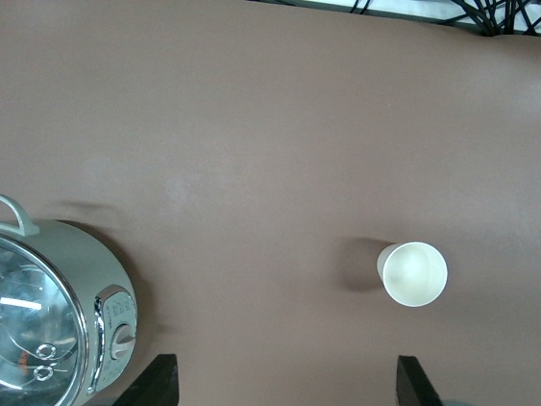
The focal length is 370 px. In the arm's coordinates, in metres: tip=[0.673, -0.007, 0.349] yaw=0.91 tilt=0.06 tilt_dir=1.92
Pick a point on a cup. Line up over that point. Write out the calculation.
Cup: at (413, 271)
Going straight down, the gripper lands at: (295, 271)
Offset right in the image ≈ 0.148 m
Offset up in the image ≈ 0.004 m
Image right, in the arm's axes = (cos(yaw), sin(yaw)) = (cos(0.91), sin(0.91)) = (0.614, 0.790)
Image up, in the arm's axes = (-sin(yaw), cos(yaw)) = (-0.790, 0.614)
Move = offset right × image right + offset up × image up = 0.148 × (0.614, 0.790) + 0.004 × (-0.790, 0.614) = (0.088, 0.119) m
Goal = tip + move = (0.673, -0.007) + (0.088, 0.119) = (0.761, 0.112) m
Length of the move = √(0.088² + 0.119²) = 0.148 m
Lined up before moving (within 0.02 m)? 0.148 ≥ 0.02, so no
